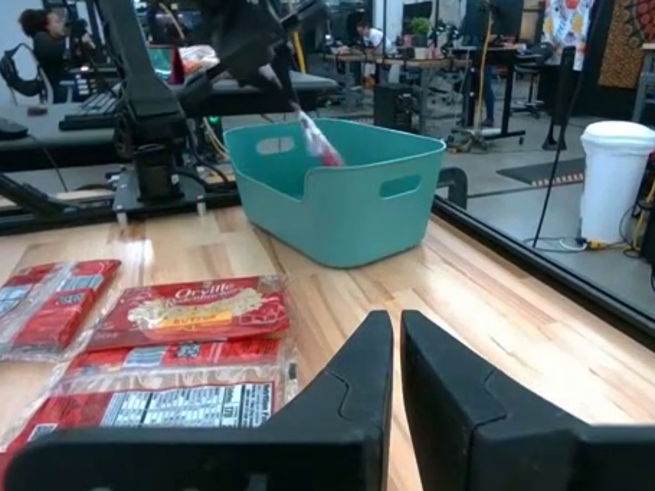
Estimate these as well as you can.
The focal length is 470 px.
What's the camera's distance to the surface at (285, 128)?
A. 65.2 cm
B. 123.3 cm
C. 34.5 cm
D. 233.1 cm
A
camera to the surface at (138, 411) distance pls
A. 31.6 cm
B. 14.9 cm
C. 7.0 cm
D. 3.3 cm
A
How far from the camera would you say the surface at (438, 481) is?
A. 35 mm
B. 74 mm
B
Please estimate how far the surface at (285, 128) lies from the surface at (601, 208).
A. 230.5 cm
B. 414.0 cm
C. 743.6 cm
A
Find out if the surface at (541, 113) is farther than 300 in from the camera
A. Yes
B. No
B
